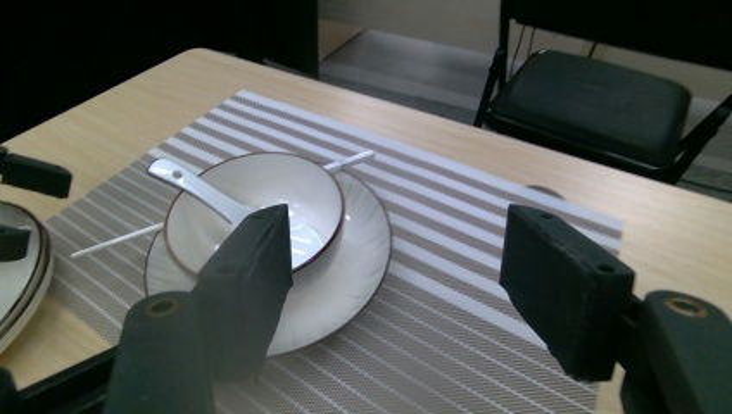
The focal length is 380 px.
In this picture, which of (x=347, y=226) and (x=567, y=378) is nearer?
(x=567, y=378)

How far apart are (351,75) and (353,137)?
1520 millimetres

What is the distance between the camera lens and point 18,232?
22.7cm

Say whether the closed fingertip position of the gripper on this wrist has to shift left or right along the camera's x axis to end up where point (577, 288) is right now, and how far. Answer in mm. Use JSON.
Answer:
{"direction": "right", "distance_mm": 30}

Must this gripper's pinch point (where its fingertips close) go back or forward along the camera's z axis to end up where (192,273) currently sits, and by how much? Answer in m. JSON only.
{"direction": "forward", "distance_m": 0.100}

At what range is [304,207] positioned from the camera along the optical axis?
28.4 cm

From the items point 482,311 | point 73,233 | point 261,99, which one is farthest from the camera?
point 261,99

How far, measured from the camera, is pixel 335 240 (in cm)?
22.9

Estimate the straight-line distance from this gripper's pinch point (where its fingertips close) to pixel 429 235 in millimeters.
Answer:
214

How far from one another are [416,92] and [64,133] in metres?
1.461

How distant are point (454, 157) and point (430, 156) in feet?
0.082

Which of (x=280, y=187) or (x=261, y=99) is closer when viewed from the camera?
(x=280, y=187)

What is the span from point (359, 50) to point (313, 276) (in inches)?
77.70

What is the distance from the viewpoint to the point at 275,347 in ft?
0.758

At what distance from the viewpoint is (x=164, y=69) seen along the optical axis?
539 mm

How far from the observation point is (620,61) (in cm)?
120.8

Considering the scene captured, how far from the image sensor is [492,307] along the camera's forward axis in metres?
0.273

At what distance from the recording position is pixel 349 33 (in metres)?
2.060

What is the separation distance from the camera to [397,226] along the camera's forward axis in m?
0.327

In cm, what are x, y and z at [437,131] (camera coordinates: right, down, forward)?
(8.1, -8.2, 42.0)

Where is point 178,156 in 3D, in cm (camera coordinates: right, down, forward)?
(-20.0, -5.3, 40.1)

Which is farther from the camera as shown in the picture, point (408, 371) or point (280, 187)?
point (280, 187)

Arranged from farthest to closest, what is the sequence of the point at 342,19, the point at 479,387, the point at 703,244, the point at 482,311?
1. the point at 342,19
2. the point at 703,244
3. the point at 482,311
4. the point at 479,387

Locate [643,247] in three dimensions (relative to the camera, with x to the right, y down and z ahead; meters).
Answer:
(0.229, 0.035, 0.306)

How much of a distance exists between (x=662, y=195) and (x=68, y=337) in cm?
50.5

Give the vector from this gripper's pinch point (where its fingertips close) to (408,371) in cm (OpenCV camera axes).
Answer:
(1.9, 10.2, 13.1)

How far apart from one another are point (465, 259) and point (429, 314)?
0.192 feet
